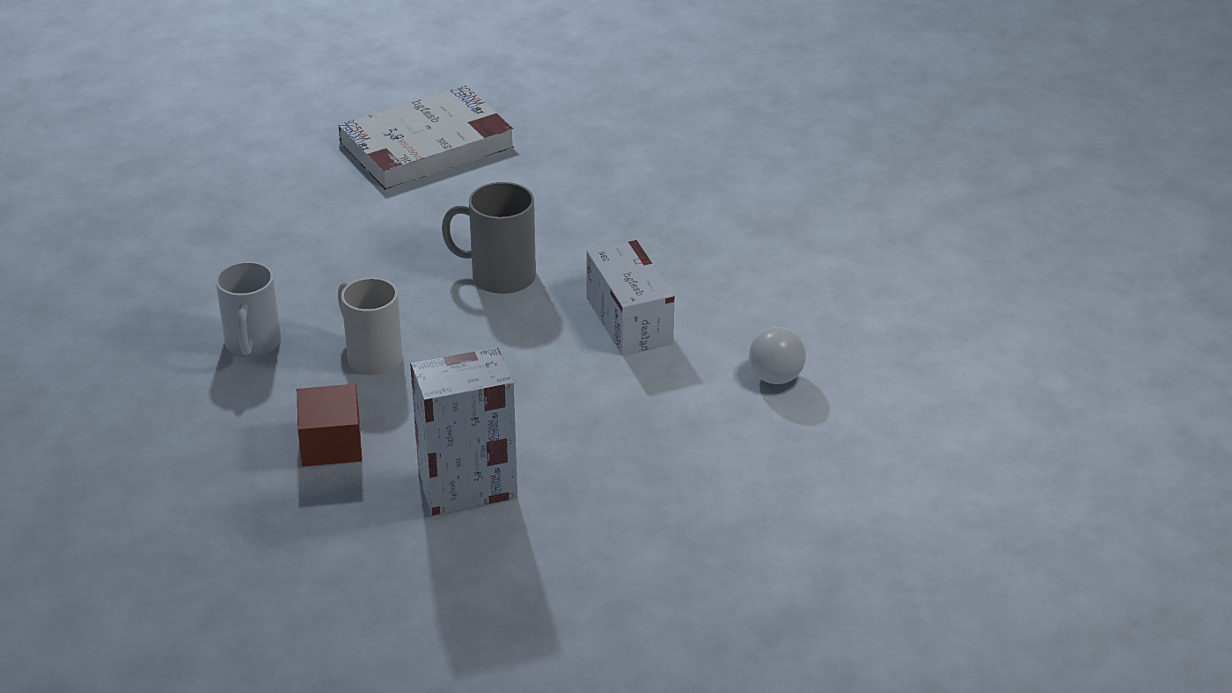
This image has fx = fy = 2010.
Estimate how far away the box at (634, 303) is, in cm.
249.9
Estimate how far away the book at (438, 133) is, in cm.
277.4
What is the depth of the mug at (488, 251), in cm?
249.8
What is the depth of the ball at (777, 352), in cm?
233.3
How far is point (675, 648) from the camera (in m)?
2.025
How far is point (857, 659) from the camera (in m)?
2.014
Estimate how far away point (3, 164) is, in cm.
272.2
